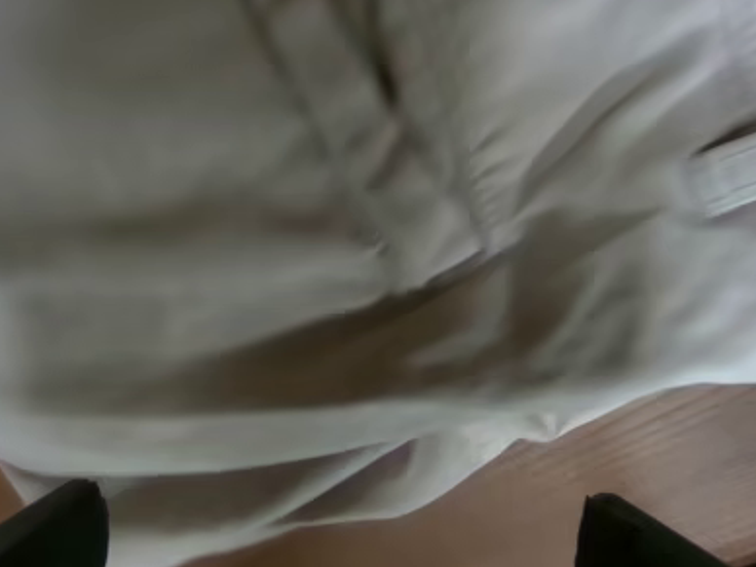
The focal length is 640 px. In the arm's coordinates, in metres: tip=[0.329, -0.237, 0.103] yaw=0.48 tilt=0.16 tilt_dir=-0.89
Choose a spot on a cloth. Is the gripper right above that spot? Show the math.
Cloth: pixel (260, 219)
Where the gripper would land: (334, 196)
Offset right in the picture ≈ -0.021 m
Offset up in the picture ≈ -0.006 m
Picture right, in the arm's axes = (cos(yaw), sin(yaw)) = (cos(0.48), sin(0.48)) = (0.887, 0.462)
Picture up, in the arm's axes = (-sin(yaw), cos(yaw)) = (-0.462, 0.887)
Move = offset right × picture right + offset up × picture up = -0.021 × (0.887, 0.462) + (-0.006) × (-0.462, 0.887) = (-0.016, -0.015) m
New position = tip + move = (0.329, -0.237) + (-0.016, -0.015) = (0.313, -0.252) m
Distance to move = √((-0.016)² + (-0.015)²) = 0.022 m
Lined up (within 0.02 m)? 0.022 ≥ 0.02, so no
